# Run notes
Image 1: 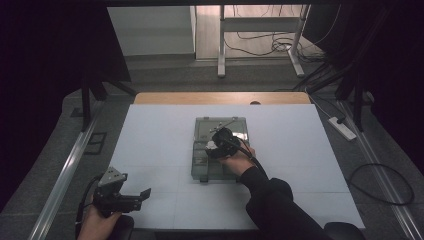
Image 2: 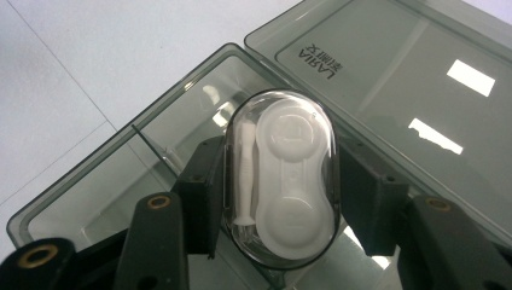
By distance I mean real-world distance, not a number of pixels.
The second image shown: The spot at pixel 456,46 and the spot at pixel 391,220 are 17 centimeters apart.
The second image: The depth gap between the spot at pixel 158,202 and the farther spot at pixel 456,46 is 11 centimeters.
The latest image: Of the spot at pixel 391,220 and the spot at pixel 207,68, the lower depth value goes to the spot at pixel 391,220.
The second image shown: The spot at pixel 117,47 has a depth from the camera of 19 centimeters.
